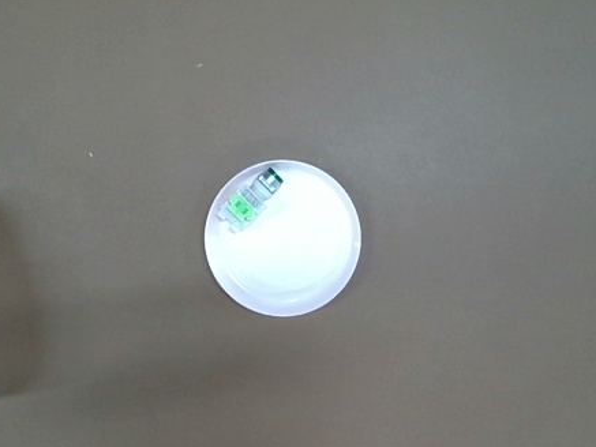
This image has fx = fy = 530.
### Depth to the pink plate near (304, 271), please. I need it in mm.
643mm.

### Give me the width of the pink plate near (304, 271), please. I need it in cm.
18.5cm.

